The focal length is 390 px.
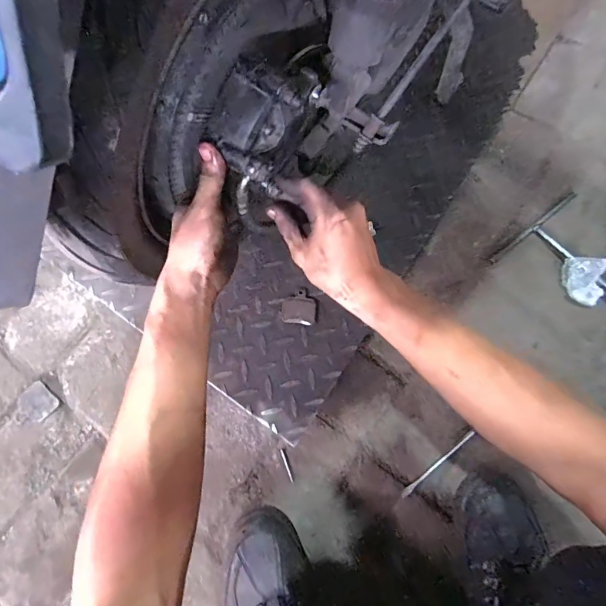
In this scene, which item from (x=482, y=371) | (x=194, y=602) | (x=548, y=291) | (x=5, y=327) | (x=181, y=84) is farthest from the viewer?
(x=548, y=291)

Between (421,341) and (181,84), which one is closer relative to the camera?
(181,84)

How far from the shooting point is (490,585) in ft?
1.55

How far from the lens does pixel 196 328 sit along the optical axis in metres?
0.31

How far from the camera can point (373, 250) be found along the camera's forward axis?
13.28 inches

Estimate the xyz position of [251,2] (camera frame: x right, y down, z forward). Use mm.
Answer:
(-39, -227, 281)

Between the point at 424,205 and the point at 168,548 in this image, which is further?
the point at 424,205

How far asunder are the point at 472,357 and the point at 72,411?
1.727 feet

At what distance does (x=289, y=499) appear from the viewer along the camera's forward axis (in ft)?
1.79

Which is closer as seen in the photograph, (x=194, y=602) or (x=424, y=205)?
(x=194, y=602)

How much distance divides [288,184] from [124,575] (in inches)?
11.40

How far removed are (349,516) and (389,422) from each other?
13.3 centimetres

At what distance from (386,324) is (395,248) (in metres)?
0.34

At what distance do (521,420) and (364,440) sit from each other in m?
0.28

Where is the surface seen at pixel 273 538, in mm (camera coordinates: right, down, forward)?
(-37, 272, 476)

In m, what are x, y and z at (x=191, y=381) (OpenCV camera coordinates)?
(-0.086, 0.058, 0.299)

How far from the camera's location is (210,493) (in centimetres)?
53.3

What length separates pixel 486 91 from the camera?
0.71m

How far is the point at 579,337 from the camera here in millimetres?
627

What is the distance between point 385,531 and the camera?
538 mm

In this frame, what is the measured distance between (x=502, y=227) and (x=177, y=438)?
0.60m

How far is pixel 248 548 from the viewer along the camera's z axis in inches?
18.28

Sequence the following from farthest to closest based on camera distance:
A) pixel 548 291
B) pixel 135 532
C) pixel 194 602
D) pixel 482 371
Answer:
pixel 548 291
pixel 194 602
pixel 482 371
pixel 135 532
